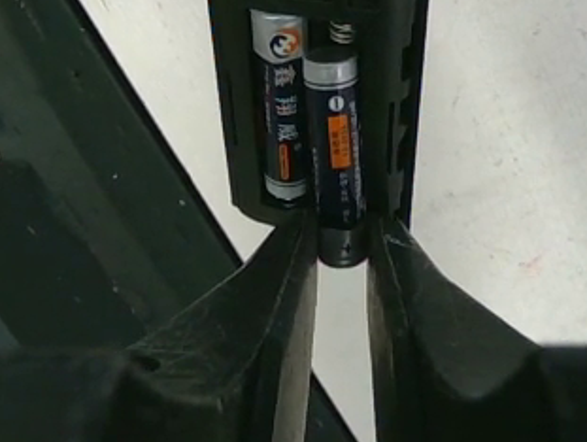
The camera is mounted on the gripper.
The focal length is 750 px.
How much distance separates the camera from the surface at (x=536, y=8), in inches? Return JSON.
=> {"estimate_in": 11.7}
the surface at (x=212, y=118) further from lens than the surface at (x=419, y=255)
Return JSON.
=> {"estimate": true}
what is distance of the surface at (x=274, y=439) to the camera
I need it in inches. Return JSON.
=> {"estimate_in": 3.0}
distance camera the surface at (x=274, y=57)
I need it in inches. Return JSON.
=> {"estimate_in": 5.2}
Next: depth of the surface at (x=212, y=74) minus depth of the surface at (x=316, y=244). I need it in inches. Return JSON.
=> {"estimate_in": 7.7}
